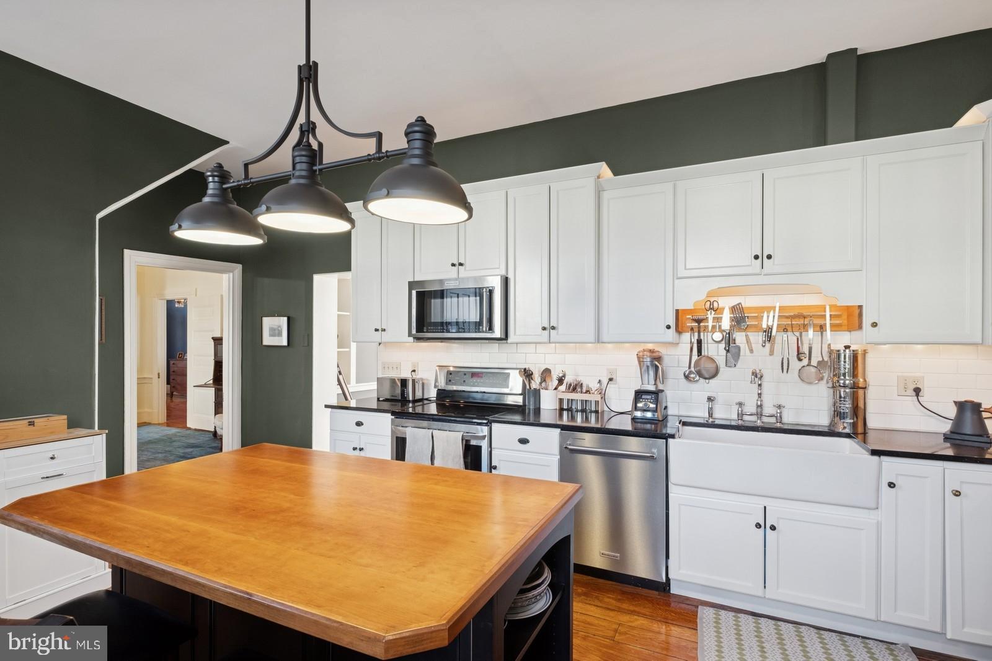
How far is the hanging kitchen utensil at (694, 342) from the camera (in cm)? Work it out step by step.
Endpoints: (695, 325), (690, 382)
Physical span ~ 35.9 cm
Span in pixels = sqrt((695 - 690)**2 + (382 - 325)**2) = 57 px
Focal length ~ 470 px
Depth = focal length * physical span / span in pixels = 470 * 35.9 / 57 = 296.0 cm
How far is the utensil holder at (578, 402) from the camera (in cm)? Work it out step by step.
Endpoints: (558, 401), (603, 404)
Physical span ~ 32.0 cm
Span in pixels = sqrt((603 - 558)**2 + (404 - 401)**2) = 45 px
Depth = focal length * physical span / span in pixels = 470 * 32.0 / 45 = 334.2 cm
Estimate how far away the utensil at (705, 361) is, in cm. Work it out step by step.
Endpoints: (698, 323), (718, 374)
Physical span ~ 33.9 cm
Span in pixels = sqrt((718 - 698)**2 + (374 - 323)**2) = 55 px
Depth = focal length * physical span / span in pixels = 470 * 33.9 / 55 = 289.7 cm
